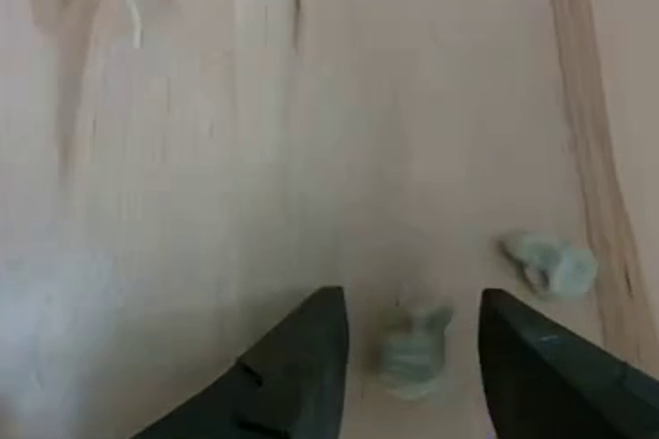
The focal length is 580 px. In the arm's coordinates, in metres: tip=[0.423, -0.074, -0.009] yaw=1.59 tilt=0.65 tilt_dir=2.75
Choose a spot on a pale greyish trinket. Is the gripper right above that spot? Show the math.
Pale greyish trinket: at (414, 350)
Where the gripper would land: (425, 324)
Gap right in the picture ≈ -0.003 m
Gap up in the picture ≈ -0.005 m
Picture right, in the arm's axes = (cos(yaw), sin(yaw)) = (cos(1.59), sin(1.59)) = (-0.019, 1.000)
Picture up, in the arm's axes = (-sin(yaw), cos(yaw)) = (-1.000, -0.019)
Move = gap right × picture right + gap up × picture up = -0.003 × (-0.019, 1.000) + (-0.005) × (-1.000, -0.019) = (0.005, -0.003) m
Goal = tip + move = (0.423, -0.074) + (0.005, -0.003) = (0.428, -0.077) m
Distance to move = √(0.005² + (-0.003)²) = 0.006 m
Lined up (within 0.02 m)? 0.006 < 0.02, so yes
